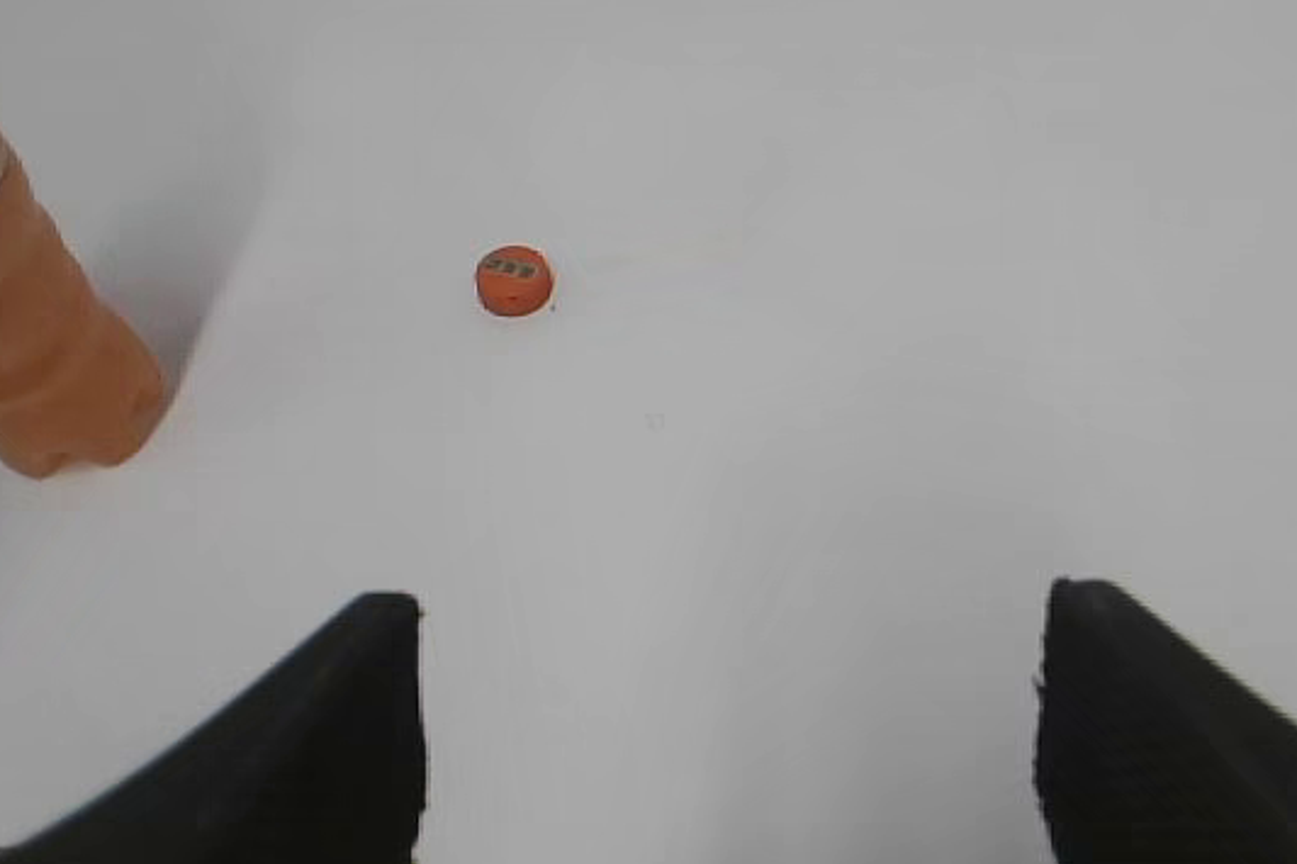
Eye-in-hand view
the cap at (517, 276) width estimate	3.1 cm
